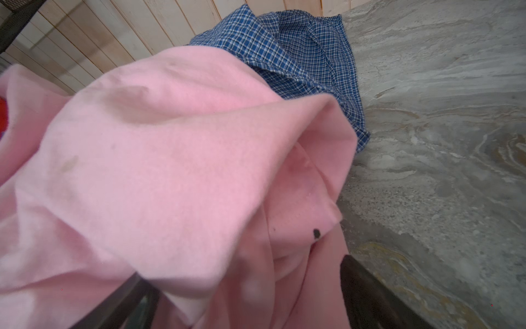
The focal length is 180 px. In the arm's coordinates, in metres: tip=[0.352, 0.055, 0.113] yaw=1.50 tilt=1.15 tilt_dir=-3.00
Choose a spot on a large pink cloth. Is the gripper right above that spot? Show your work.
Large pink cloth: pixel (176, 176)
Going straight down, the gripper lands at: (296, 283)
Gap right in the picture ≈ -0.004 m
Gap up in the picture ≈ 0.022 m
Picture right, in the arm's axes = (cos(yaw), sin(yaw)) = (cos(1.50), sin(1.50)) = (0.071, 0.997)
Picture up, in the arm's axes = (-sin(yaw), cos(yaw)) = (-0.997, 0.071)
Move = gap right × picture right + gap up × picture up = -0.004 × (0.071, 0.997) + 0.022 × (-0.997, 0.071) = (-0.022, -0.002) m
New position = tip + move = (0.352, 0.055) + (-0.022, -0.002) = (0.330, 0.053) m
Distance to move = √((-0.022)² + (-0.002)²) = 0.022 m
Lined up (within 0.02 m)? 0.022 ≥ 0.02, so no
